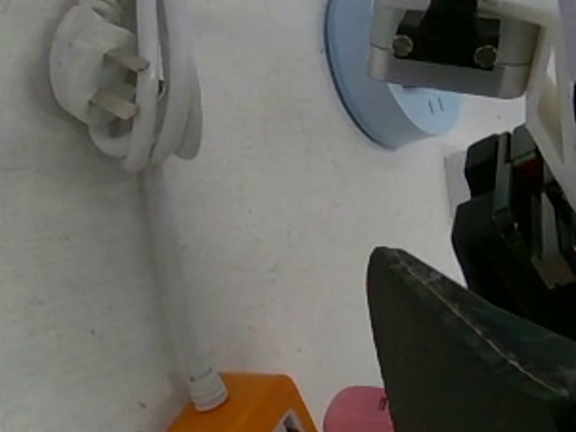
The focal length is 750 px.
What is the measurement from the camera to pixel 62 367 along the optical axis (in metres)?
0.247

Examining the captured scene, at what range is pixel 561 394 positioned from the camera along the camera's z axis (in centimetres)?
8.0

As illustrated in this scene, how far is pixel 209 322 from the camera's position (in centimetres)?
30.7

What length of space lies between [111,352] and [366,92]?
0.205 meters

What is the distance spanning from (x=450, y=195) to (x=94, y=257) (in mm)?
287

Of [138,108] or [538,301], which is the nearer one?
[538,301]

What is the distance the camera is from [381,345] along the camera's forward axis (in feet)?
0.472

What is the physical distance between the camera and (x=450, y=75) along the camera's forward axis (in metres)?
0.191

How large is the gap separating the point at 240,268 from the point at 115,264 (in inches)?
2.71

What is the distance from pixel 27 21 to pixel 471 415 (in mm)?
215

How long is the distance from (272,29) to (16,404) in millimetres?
221

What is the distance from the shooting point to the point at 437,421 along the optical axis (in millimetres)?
113

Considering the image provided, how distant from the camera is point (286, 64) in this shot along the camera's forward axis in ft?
1.232

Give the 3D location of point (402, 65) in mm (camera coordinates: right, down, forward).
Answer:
(28, -38, 194)

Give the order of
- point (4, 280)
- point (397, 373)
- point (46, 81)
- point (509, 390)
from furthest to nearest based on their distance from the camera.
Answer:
point (46, 81), point (4, 280), point (397, 373), point (509, 390)

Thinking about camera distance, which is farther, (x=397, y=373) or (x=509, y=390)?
(x=397, y=373)

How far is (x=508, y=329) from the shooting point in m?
0.103

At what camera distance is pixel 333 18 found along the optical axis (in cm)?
40.6

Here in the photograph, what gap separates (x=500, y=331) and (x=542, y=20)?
0.103 metres

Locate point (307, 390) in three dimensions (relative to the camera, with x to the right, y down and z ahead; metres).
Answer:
(0.008, 0.079, 0.350)

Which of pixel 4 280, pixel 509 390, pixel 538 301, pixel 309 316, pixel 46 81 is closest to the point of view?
pixel 509 390

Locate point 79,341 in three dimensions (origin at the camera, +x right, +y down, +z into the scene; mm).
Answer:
(-72, 43, 254)

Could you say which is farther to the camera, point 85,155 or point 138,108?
point 85,155
